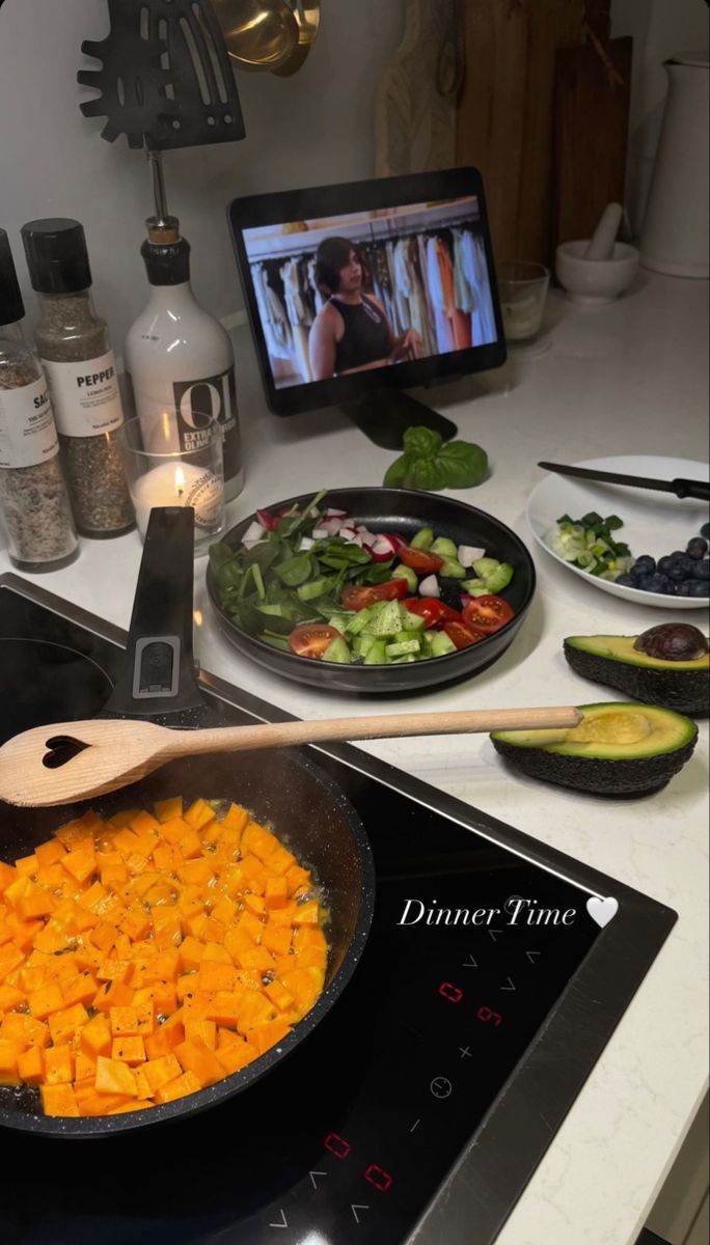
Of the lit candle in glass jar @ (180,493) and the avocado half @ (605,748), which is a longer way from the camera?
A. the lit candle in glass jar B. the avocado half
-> A. the lit candle in glass jar
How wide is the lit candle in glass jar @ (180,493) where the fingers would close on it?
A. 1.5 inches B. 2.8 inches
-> B. 2.8 inches
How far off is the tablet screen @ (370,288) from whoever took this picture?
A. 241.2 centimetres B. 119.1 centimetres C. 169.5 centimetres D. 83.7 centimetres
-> B. 119.1 centimetres
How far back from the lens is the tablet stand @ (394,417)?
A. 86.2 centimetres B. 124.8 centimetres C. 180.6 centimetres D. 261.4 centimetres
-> B. 124.8 centimetres
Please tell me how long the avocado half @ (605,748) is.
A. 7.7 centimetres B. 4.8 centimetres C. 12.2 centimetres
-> C. 12.2 centimetres
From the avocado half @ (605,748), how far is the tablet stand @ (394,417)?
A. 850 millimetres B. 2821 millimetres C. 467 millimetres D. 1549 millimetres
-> C. 467 millimetres
